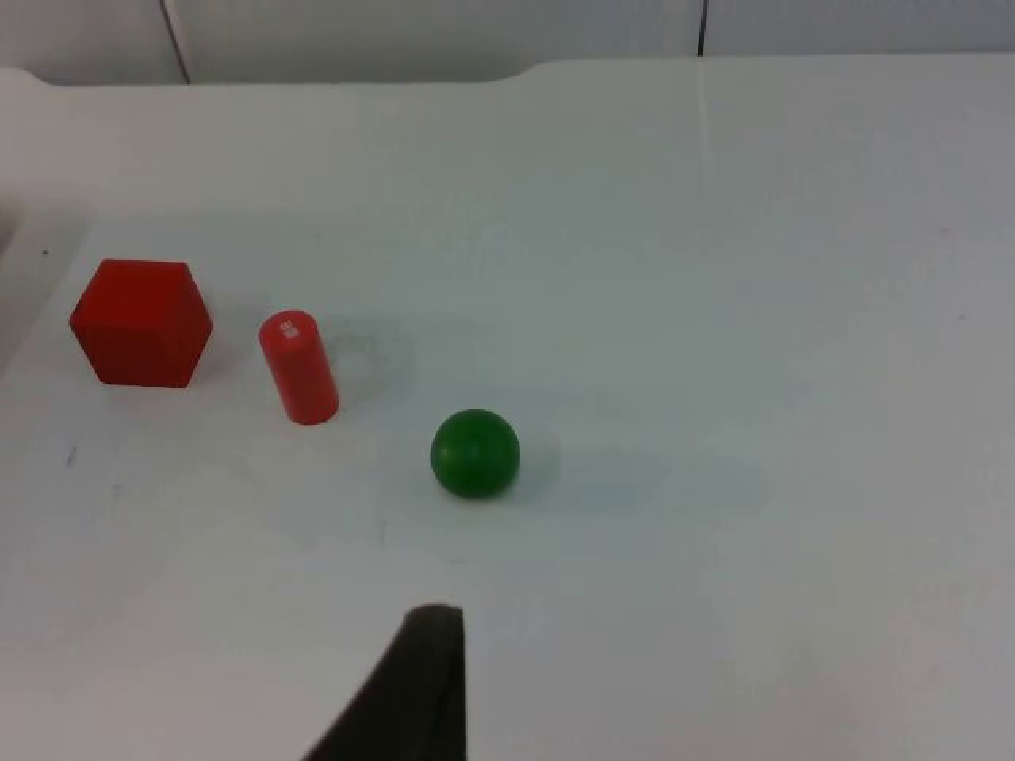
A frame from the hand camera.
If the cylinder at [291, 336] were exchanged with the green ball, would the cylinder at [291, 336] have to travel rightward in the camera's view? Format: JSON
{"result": "yes"}
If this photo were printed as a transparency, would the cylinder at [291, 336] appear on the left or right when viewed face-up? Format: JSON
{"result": "left"}
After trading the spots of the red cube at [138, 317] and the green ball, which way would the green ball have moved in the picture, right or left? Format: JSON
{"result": "left"}
